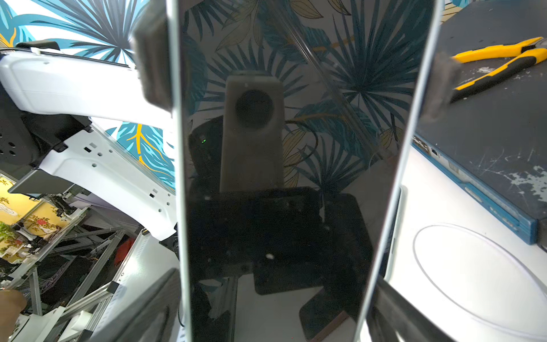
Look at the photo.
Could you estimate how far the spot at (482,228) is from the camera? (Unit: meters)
0.23
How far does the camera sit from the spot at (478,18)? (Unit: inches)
15
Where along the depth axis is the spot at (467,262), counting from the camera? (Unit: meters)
0.21
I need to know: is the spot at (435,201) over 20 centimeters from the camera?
Yes.
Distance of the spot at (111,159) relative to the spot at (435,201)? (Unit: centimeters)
48
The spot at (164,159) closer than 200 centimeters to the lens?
Yes.
